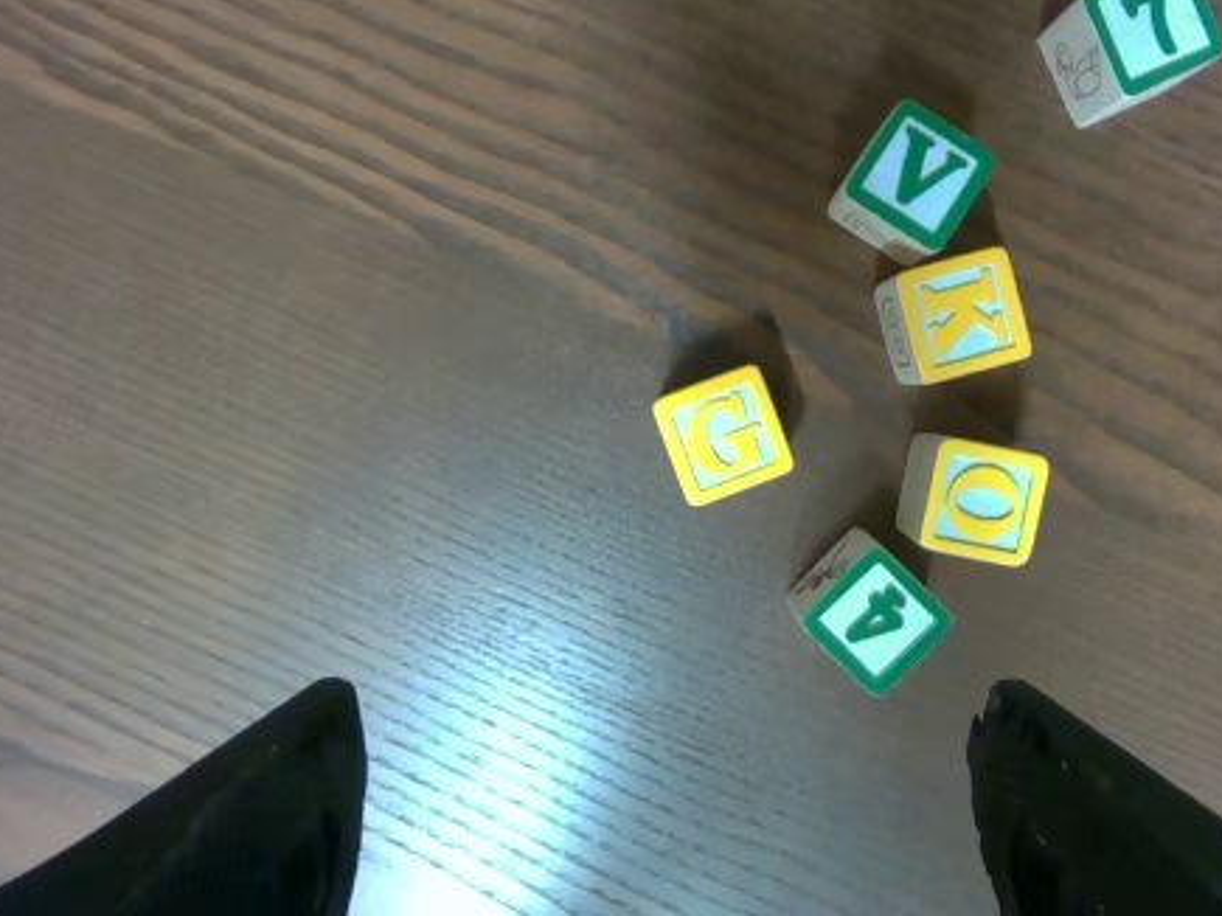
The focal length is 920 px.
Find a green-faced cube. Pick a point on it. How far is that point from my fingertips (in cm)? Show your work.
Where the fingertips would meet: pixel (651, 734), depth ~ 9.5 cm
Green-faced cube: pixel (875, 619), depth ~ 24.1 cm
Forward = object depth - fingertip depth = 24.1 - 9.5 = 14.6 cm
Right of the fingertips ~ 5.7 cm
Down from the fingertips ~ 2.1 cm
Straight-line distance = sqrt(forward**2 + right**2 + down**2) = sqrt(14.6**2 + 5.7**2 + 2.1**2) = 15.8 cm
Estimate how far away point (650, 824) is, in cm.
27.4
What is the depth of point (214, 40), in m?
0.270
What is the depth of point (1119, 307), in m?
0.266
